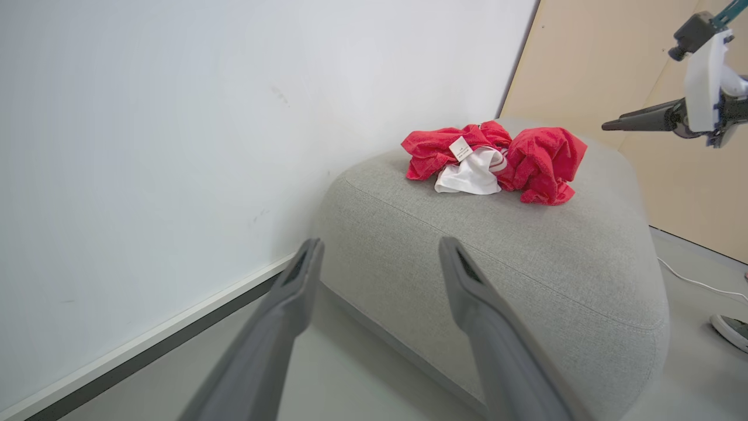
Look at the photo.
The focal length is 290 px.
Looking at the picture, what's the actual width of the bright red soft fabric garment near (546, 149), in mm? Answer in JSON. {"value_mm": 112}
I'd like the distance from the camera to the bright red soft fabric garment near (546, 149). Give it in mm. Answer in JSON. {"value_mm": 414}
how far between the grey seat near (564, 256) and the bright red soft fabric garment near (546, 149)
Give it in mm. Answer in JSON. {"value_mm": 158}
Tell me how far into the scene the grey seat near (564, 256) sits, measured from the camera. Give it in mm. Answer in JSON. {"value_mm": 373}
